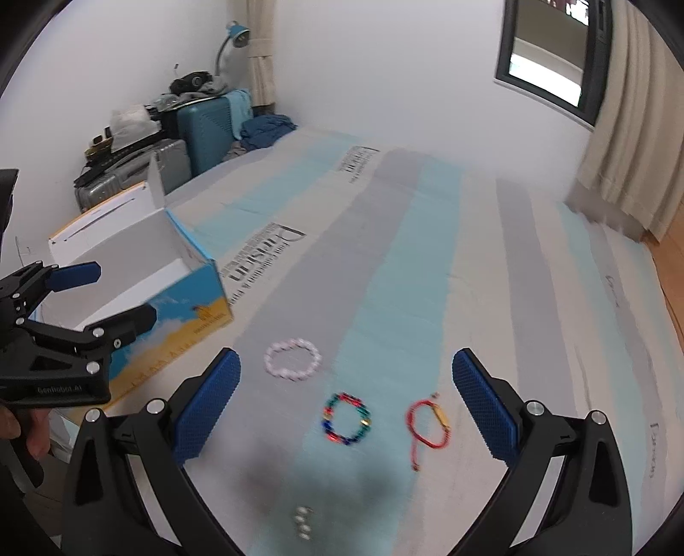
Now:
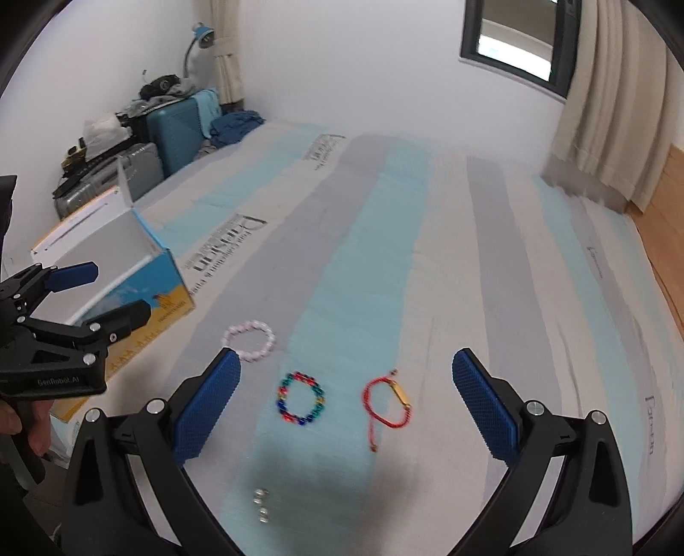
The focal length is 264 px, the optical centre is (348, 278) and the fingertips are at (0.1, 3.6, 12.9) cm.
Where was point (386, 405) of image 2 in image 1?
[428, 427]
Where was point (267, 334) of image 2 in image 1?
[313, 353]
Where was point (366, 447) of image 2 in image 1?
[408, 467]
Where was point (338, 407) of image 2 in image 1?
[383, 429]
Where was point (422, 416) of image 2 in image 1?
[459, 437]
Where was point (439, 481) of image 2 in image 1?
[472, 498]
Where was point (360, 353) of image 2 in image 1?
[404, 376]
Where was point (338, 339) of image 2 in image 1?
[382, 361]
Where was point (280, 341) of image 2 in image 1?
[325, 361]
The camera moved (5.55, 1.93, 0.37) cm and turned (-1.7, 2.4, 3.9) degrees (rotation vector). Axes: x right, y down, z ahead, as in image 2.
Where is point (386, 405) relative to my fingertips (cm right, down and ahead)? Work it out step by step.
Same point in image 1: (428, 427)
Lens distortion: too large to triangulate
Estimated depth ~ 29.3 cm
Right of the camera ~ 4.6 cm
Down from the camera ~ 15.5 cm
Offset = (right, down, depth) - fingertips = (4.6, 15.5, 29.3) - (0.1, 3.6, 12.9) = (4.5, 11.9, 16.4) cm
Is that point where the fingertips would close? no
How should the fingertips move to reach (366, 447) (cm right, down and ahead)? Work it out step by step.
Same point in image 1: (408, 467)
Lens distortion: too large to triangulate
Estimated depth ~ 25.6 cm
Right of the camera ~ 2.0 cm
Down from the camera ~ 19.3 cm
Offset = (right, down, depth) - fingertips = (2.0, 19.3, 25.6) - (0.1, 3.6, 12.9) = (1.9, 15.7, 12.7) cm
Is that point where the fingertips would close? no
